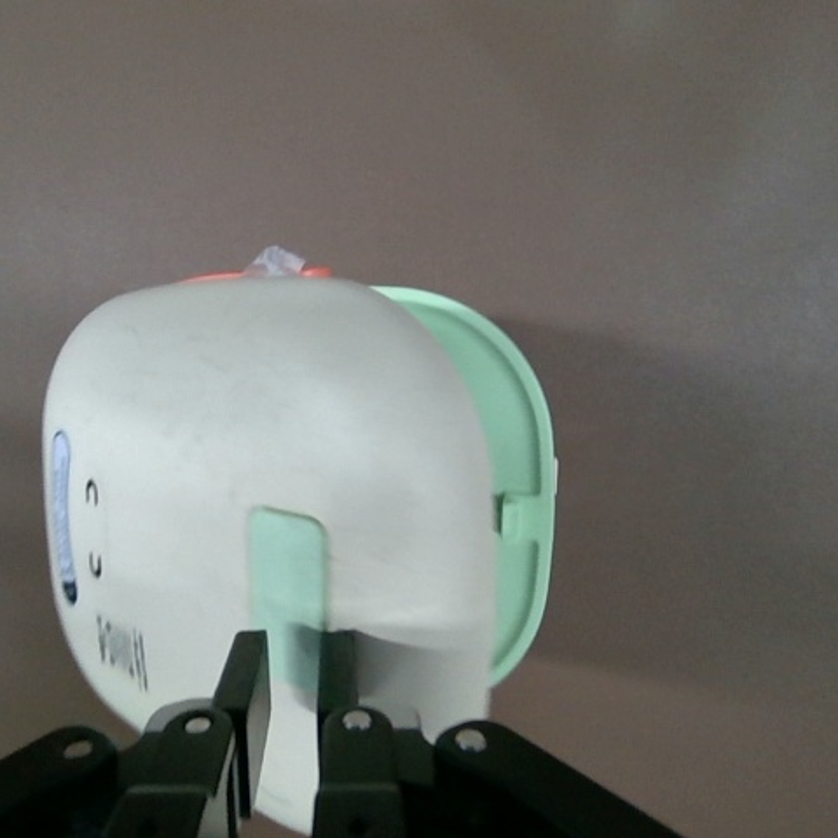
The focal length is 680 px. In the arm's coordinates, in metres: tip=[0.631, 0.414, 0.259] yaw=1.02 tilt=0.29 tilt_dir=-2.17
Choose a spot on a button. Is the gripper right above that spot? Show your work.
Button: at (290, 566)
Where the gripper would land: (299, 651)
Error right in the picture: about -0.002 m
Error up in the picture: about 0.020 m
Picture right, in the arm's axes = (cos(yaw), sin(yaw)) = (cos(1.02), sin(1.02)) = (0.523, 0.852)
Picture up, in the arm's axes = (-sin(yaw), cos(yaw)) = (-0.852, 0.523)
Move = error right * picture right + error up * picture up = -0.002 * (0.523, 0.852) + 0.020 * (-0.852, 0.523) = (-0.018, 0.009) m
New position = tip + move = (0.631, 0.414) + (-0.018, 0.009) = (0.613, 0.423) m
Length of the move = sqrt((-0.018)^2 + 0.009^2) = 0.02012 m
Lined up (within 0.02 m)? 0.02012 >= 0.02, so no
